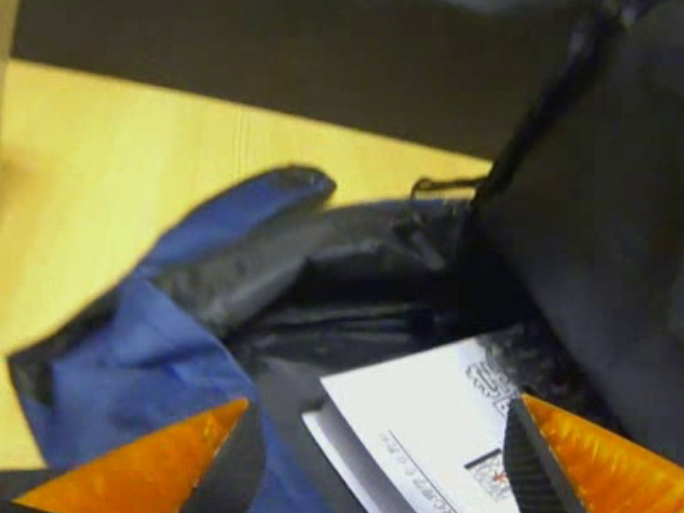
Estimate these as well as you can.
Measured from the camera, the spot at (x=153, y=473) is 11 cm away.
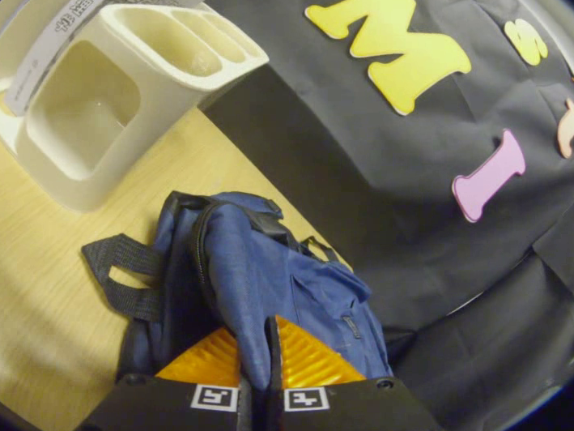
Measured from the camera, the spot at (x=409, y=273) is 77 cm away.
